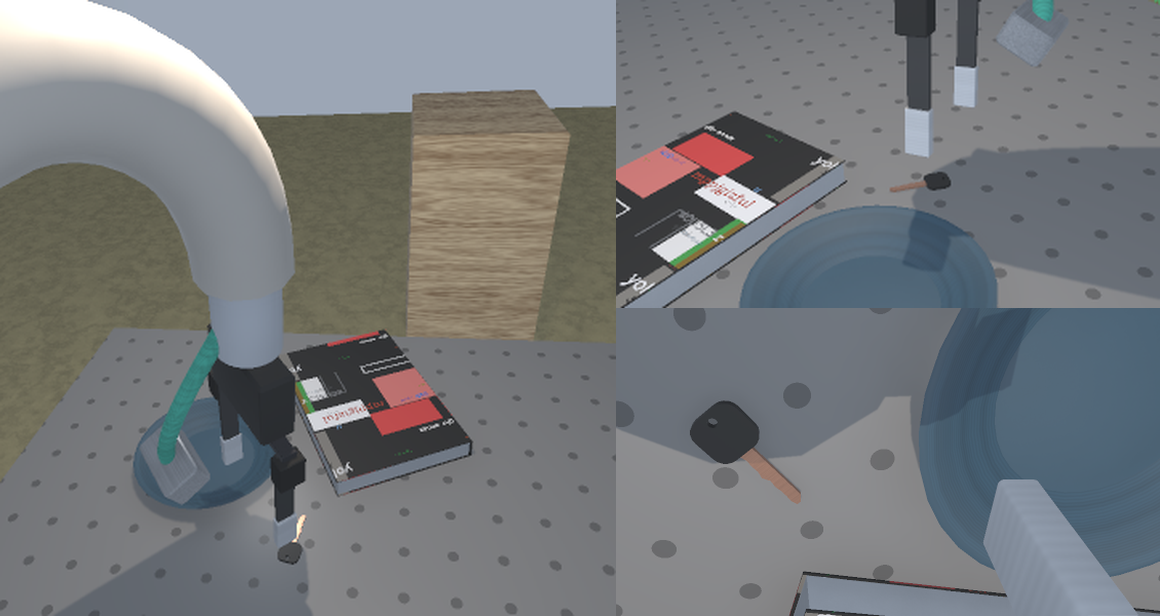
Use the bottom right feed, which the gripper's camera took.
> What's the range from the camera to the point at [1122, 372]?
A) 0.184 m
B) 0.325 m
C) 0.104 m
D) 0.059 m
A
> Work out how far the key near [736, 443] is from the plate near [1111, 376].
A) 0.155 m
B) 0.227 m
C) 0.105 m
A
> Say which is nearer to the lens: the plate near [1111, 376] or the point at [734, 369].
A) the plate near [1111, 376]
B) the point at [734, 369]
B
